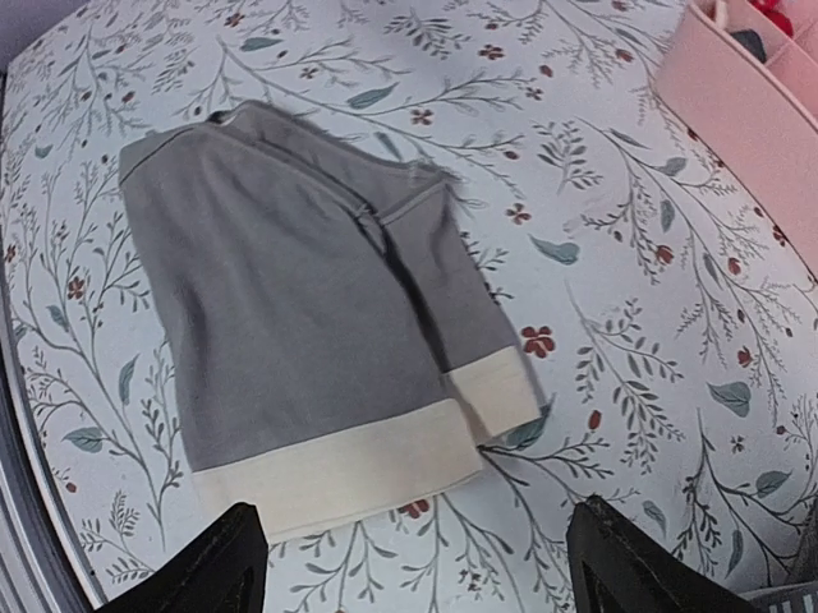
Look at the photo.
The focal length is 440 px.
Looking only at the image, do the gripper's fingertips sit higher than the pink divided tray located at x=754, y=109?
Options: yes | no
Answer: no
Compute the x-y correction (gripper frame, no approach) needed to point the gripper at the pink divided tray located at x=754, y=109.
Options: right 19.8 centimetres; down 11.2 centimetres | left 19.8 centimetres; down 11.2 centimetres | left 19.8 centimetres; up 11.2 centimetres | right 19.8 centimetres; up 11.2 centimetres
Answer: right 19.8 centimetres; up 11.2 centimetres
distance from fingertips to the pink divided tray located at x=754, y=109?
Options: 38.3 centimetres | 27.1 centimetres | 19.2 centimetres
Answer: 27.1 centimetres
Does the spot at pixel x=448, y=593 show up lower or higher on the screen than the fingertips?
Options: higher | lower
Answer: lower
